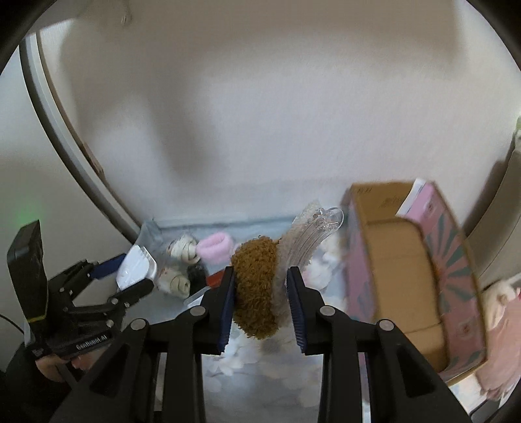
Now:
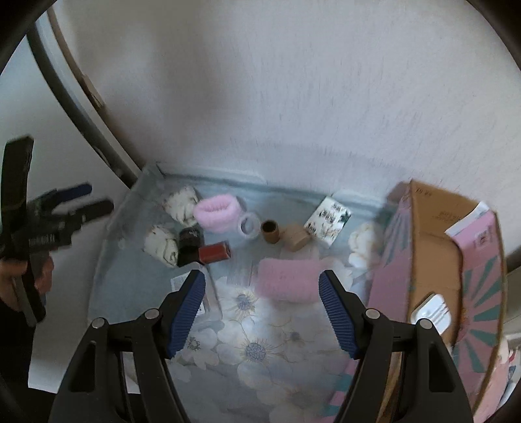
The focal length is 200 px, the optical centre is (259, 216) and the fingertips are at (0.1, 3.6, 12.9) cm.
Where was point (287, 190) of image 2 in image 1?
[265, 221]
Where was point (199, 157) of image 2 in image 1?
[190, 208]
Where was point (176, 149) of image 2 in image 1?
[170, 203]
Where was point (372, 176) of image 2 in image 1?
[324, 191]
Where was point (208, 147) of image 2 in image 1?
[197, 198]
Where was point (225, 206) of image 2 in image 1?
[221, 240]
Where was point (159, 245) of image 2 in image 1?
[172, 281]
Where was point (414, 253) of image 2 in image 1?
[366, 241]
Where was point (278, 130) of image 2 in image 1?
[249, 176]
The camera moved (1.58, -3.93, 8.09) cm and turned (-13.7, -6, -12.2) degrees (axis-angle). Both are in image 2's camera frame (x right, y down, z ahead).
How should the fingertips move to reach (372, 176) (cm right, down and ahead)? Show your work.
Same point in image 1: (324, 191)
Lens distortion: too large to triangulate
Depth by eye ~ 22.3 cm
Right of the camera ~ 14.4 cm
Down from the camera ~ -5.1 cm
From the fingertips = (right, down, depth) - fingertips = (14.4, -5.1, 22.3) - (0.1, 3.6, 12.9) = (14.3, -8.7, 9.4) cm
Would the fingertips close on that exact spot? no
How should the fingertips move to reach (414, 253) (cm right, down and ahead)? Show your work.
Same point in image 1: (366, 241)
Lens distortion: too large to triangulate
Depth by eye ~ 13.8 cm
Right of the camera ~ 13.9 cm
Down from the camera ~ 3.4 cm
From the fingertips = (right, down, depth) - fingertips = (13.9, 3.4, 13.8) - (0.1, 3.6, 12.9) = (13.8, -0.2, 0.9) cm
Would the fingertips close on that exact spot? no
